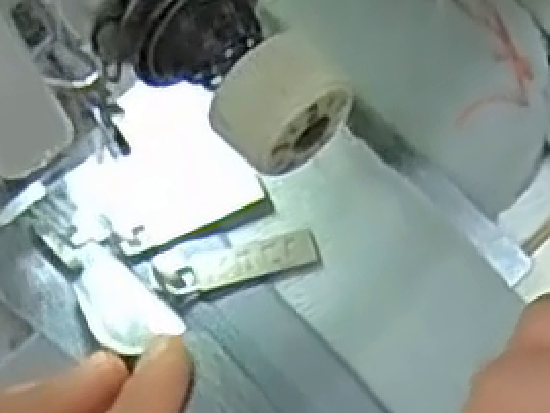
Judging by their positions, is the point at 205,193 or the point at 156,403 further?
the point at 205,193

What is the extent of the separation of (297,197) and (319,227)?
0.010m

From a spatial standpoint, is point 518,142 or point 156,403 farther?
point 518,142

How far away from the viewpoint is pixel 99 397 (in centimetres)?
25.6

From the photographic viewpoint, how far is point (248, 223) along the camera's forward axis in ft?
0.952

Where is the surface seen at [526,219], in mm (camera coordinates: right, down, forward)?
(64, 3, 288)

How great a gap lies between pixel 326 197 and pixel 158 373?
64mm

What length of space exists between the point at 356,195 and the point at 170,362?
0.211ft

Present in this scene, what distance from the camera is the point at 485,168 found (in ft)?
0.941

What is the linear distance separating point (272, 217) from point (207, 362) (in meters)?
0.045

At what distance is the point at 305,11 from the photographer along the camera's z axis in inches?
12.11

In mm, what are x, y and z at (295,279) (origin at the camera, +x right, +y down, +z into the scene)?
(5, 18, 285)

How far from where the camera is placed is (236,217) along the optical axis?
292 mm

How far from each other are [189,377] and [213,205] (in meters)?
0.052

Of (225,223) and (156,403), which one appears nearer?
(156,403)

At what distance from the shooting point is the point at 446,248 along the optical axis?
0.278 meters

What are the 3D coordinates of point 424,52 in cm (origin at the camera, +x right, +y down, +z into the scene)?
(3.8, -4.0, 29.5)

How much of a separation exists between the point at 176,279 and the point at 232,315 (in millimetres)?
16

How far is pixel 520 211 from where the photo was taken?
0.946 feet

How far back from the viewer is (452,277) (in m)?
0.276

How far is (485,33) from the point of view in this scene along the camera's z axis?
292 mm
